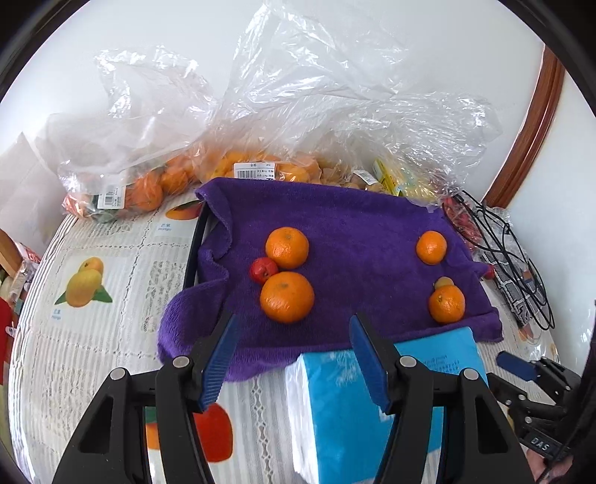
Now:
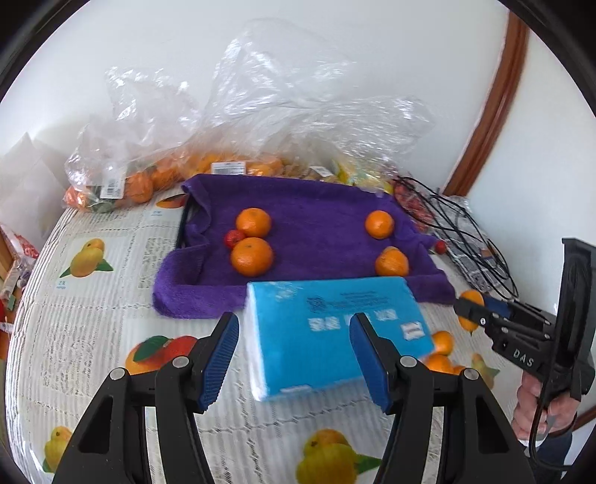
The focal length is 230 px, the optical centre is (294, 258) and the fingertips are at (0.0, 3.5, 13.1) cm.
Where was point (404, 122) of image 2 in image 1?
[474, 129]
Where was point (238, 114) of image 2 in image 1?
[269, 102]
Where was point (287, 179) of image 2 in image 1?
[325, 187]
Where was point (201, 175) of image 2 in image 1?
[220, 179]
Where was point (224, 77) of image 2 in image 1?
[248, 55]
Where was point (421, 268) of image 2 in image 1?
[475, 304]
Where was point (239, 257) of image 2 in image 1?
[272, 300]
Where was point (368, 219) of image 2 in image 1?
[421, 241]
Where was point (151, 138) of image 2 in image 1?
[150, 136]
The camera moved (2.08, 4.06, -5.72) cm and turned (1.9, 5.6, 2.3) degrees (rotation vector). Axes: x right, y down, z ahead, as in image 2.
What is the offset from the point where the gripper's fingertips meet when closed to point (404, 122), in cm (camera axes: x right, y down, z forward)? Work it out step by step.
Match in image 1: (474, 129)
Lens distortion: too large to triangulate
Depth by eye ≈ 22.7 cm
Right of the camera ≈ 13.7 cm
Down from the camera ≈ -17.1 cm
Offset = (right, down, depth) - fingertips = (13.7, -17.1, 22.7) - (0.0, 3.5, 13.1) = (13.7, -20.6, 9.6) cm
If I closed now, would that point be between the fingertips? no
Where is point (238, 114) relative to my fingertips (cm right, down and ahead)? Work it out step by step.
Match in image 1: (269, 102)
Lens distortion: too large to triangulate
Depth by eye ≈ 19.6 cm
Right of the camera ≈ -5.7 cm
Down from the camera ≈ -14.8 cm
Offset = (right, down, depth) - fingertips = (-5.7, -14.8, 19.6) - (0.0, 3.5, 13.1) = (-5.7, -18.3, 6.5) cm
If I closed now, would that point be between the fingertips? no
